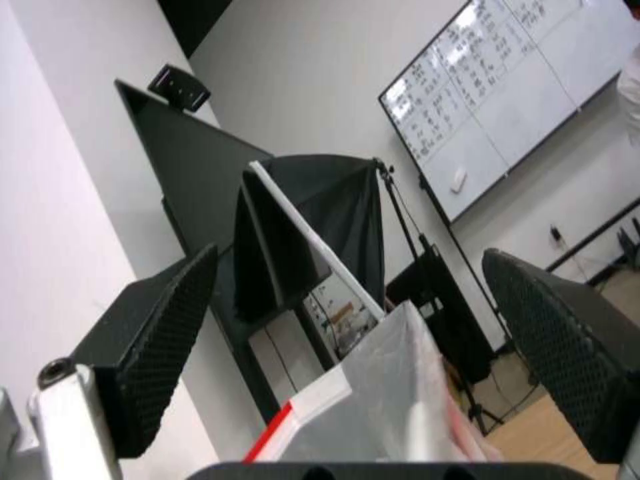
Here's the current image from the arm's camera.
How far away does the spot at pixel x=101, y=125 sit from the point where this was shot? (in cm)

100.1 centimetres.

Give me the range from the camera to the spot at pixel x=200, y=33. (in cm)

301.2 centimetres.

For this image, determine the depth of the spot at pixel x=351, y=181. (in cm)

128.9 centimetres.

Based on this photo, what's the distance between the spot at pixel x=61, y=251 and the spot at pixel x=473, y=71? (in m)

2.338 metres.

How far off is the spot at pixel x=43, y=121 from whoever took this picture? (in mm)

897 millimetres.

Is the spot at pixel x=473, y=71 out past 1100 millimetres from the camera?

Yes.

